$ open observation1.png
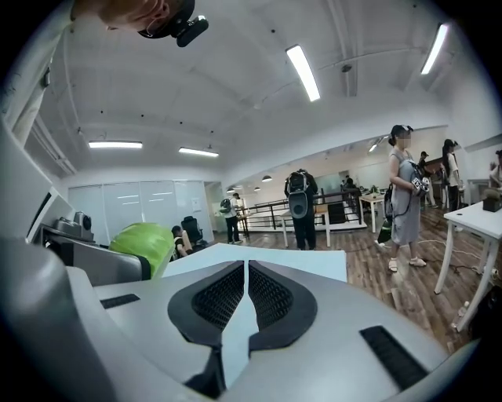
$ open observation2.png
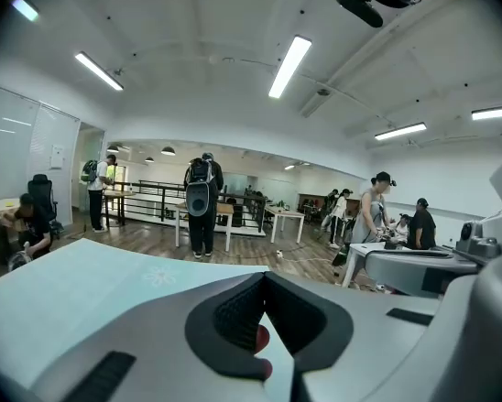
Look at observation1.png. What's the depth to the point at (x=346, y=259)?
4.5 feet from the camera.

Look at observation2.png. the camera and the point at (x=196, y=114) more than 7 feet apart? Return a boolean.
true

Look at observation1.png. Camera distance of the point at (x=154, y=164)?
The camera is 9.7 feet from the point at (x=154, y=164).

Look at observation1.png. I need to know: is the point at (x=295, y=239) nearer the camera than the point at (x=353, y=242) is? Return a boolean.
false

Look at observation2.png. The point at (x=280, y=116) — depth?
Depth: 10.3 feet.

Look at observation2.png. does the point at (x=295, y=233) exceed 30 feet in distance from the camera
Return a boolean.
false

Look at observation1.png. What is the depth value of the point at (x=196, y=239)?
10.8 feet from the camera.

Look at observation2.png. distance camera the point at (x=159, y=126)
Somewhere near 9.1 feet.

